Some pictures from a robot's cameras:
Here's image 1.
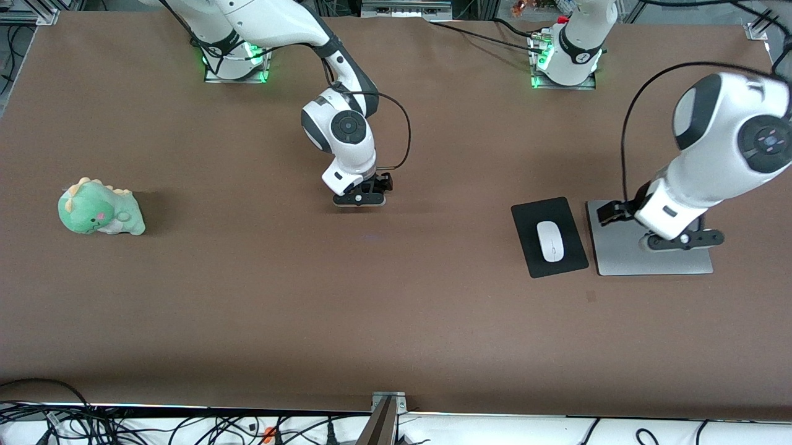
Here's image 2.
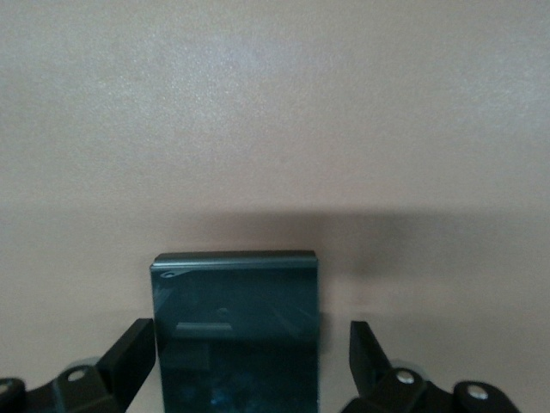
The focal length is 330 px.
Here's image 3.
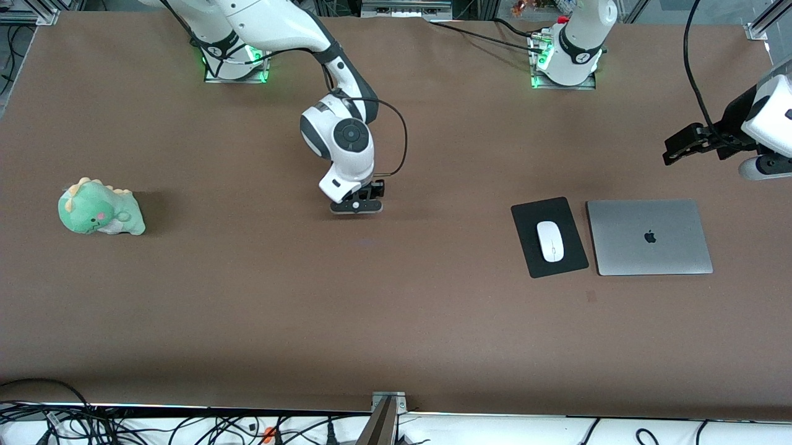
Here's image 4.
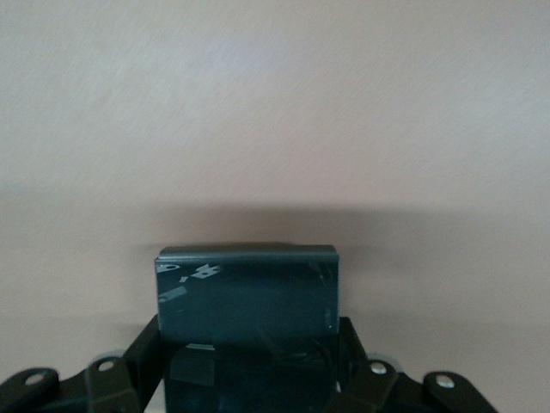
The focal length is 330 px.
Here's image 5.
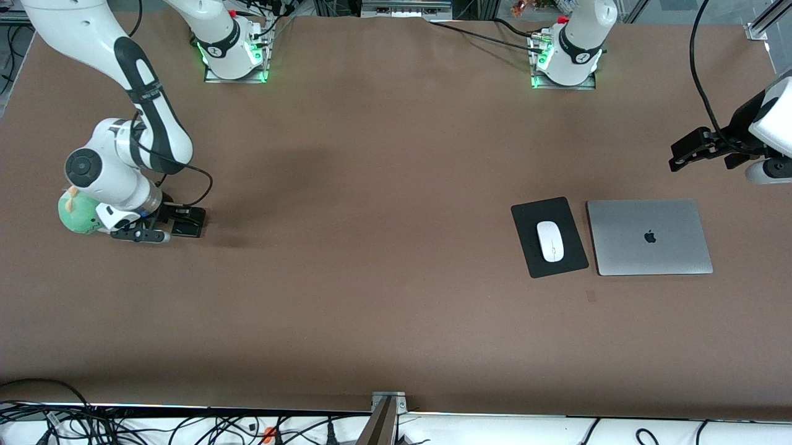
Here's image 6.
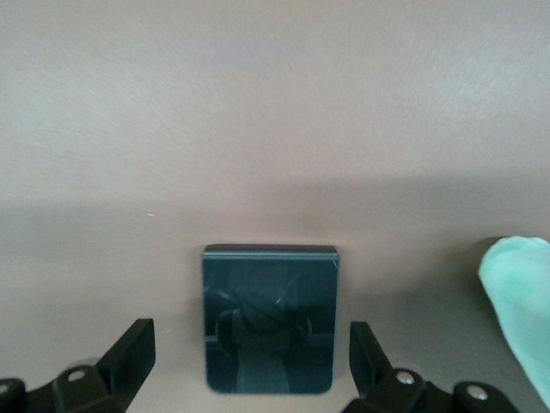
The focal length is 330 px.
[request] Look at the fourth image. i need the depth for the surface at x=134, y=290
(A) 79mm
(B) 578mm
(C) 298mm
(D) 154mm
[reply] D
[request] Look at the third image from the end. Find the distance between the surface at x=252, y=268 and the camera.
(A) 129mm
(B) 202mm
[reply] A
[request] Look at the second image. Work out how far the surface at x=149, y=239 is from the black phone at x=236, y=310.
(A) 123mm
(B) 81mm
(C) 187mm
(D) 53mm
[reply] D
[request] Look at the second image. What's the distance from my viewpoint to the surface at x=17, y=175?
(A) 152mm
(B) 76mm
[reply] A
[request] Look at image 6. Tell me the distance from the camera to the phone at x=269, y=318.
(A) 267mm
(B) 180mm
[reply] B
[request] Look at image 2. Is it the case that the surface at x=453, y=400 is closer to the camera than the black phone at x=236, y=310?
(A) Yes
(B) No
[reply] A
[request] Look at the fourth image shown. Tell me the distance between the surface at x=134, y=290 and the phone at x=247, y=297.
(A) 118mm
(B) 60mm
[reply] B
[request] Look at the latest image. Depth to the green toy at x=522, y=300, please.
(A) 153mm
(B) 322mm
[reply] A
